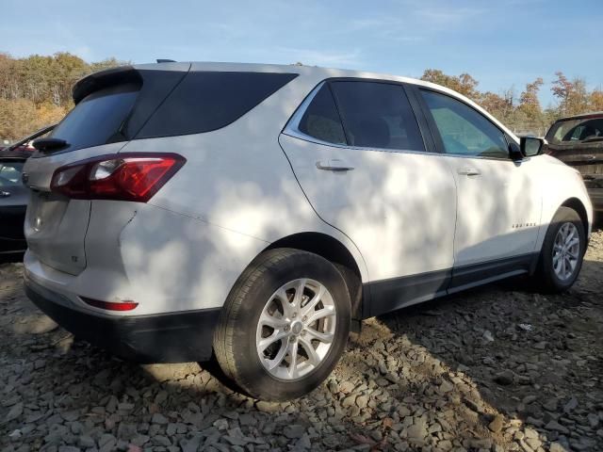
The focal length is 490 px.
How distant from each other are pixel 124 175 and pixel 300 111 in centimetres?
102

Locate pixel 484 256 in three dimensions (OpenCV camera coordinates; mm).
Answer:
(1354, 226, 3609)

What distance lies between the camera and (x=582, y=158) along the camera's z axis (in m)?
6.90

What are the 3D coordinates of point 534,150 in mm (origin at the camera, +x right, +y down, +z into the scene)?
(1889, -614, 3955)

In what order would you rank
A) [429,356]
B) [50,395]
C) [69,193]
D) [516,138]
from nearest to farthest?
[69,193]
[50,395]
[429,356]
[516,138]

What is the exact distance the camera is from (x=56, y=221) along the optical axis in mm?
2324

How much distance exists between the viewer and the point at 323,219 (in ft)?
8.37

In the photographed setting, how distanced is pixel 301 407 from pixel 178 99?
5.51ft

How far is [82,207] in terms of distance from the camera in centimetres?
215

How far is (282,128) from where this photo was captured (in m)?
2.53

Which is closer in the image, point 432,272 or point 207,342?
point 207,342

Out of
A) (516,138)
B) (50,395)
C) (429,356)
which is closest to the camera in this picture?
(50,395)

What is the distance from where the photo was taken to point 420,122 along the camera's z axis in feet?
10.8

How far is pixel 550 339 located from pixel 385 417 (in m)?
1.62

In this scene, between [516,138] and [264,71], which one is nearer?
[264,71]

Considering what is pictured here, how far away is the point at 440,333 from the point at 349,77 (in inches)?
73.8

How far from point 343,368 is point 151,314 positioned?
134 cm

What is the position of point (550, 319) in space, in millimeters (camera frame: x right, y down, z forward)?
(1933, 727, 3787)

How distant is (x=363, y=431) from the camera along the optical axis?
2.37m

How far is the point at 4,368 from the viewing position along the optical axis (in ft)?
9.66

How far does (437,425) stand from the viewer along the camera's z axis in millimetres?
2406

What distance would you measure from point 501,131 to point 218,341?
294cm
